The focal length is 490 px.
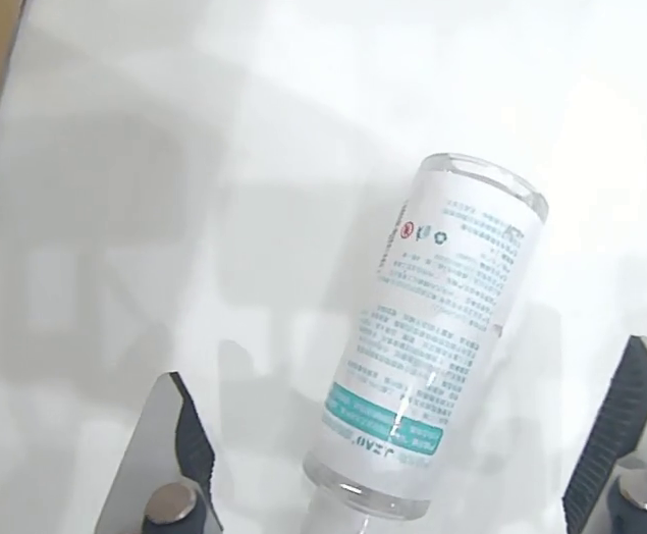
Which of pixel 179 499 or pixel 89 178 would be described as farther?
pixel 89 178

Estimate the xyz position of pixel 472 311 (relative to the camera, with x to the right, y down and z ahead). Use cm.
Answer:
(3.8, 1.3, 12.7)

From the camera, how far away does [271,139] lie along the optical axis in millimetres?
177

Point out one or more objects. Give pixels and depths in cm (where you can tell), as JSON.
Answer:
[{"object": "desk", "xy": [517, 1], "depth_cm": 16.7}, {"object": "clear labelled bottle", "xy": [434, 307]}]

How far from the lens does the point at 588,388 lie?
151 mm

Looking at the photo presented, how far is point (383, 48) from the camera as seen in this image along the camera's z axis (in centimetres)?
17.3

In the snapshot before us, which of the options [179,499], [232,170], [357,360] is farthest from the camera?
[232,170]

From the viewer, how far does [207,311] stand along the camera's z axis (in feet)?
0.575

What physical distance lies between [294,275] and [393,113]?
2.51 inches

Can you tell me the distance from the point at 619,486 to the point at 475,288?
0.220 ft

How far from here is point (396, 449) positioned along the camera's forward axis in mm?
125

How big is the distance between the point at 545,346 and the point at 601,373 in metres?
0.022

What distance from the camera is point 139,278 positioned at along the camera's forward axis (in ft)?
0.590

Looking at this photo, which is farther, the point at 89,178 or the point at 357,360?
the point at 89,178

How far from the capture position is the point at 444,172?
0.132m

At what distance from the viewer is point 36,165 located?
18.9 cm

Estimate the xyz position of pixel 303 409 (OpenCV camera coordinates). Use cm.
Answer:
(-0.8, 5.0, 16.7)

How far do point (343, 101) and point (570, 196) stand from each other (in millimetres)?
82
